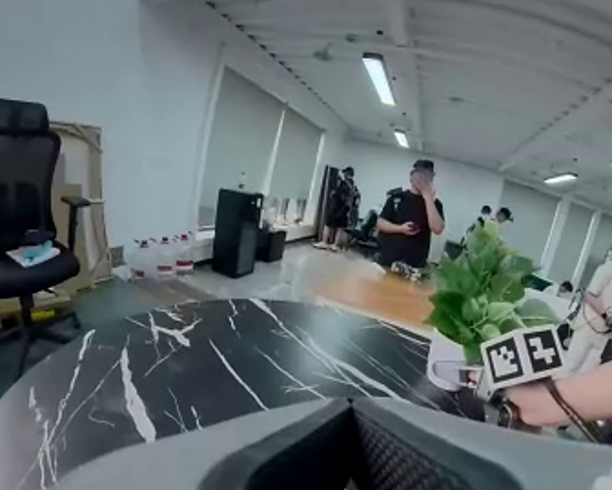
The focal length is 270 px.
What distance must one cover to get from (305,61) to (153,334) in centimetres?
401.8

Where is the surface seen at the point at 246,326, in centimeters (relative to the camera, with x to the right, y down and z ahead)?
(-12.2, 16.3, 54.0)

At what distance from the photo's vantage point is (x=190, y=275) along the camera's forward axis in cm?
324.7

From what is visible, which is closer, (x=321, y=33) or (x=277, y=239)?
(x=321, y=33)

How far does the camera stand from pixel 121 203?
2409 mm

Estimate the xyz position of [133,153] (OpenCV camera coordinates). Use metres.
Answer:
(-1.612, -0.857, 2.394)

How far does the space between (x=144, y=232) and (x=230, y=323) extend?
268.1 centimetres

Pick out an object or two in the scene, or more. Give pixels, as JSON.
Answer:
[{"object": "plant", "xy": [479, 288]}]

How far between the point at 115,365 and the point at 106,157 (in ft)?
8.20

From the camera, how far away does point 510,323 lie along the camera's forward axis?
341mm

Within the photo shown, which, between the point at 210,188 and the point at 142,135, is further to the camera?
the point at 210,188

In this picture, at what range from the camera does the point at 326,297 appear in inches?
58.87

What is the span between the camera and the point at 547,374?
21.8 cm

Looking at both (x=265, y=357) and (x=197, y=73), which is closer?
(x=265, y=357)

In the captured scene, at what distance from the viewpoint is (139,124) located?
2353 millimetres

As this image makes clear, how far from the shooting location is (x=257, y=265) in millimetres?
4161

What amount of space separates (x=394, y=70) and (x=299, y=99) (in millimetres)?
2027

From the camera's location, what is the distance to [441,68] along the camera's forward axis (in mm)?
2579
